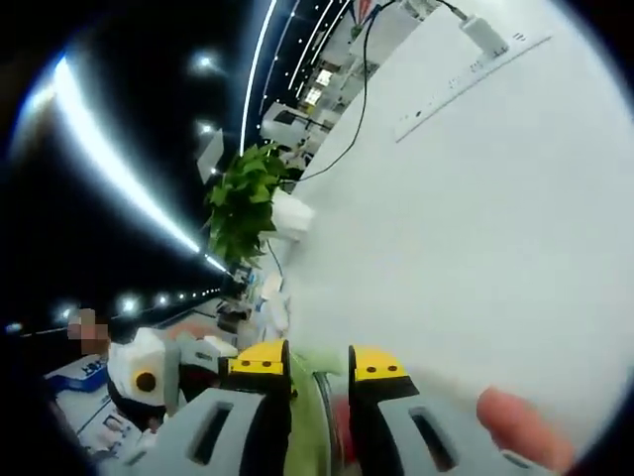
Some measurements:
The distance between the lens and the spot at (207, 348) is 5.7 inches.
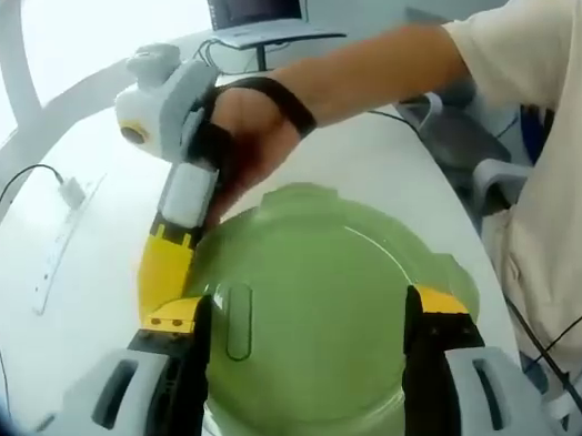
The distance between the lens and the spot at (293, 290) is 5.4 inches.
